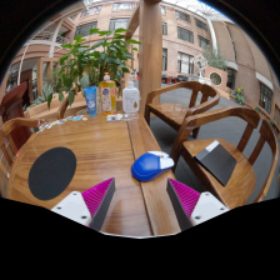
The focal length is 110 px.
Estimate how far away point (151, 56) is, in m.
1.22
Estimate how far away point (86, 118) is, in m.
0.52
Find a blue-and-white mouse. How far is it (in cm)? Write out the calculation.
Pixel: (153, 165)
Endpoints: (145, 154), (156, 175)
Apparent span = sqrt((156 - 145)^2 + (175 - 154)^2) = 24 px
Actual span ≈ 5.4 cm
Depth = focal length * actual span / apparent span = 110 * 5.4 / 24 = 24.8 cm
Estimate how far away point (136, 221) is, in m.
0.16
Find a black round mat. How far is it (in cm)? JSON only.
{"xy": [51, 173], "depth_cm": 22.4}
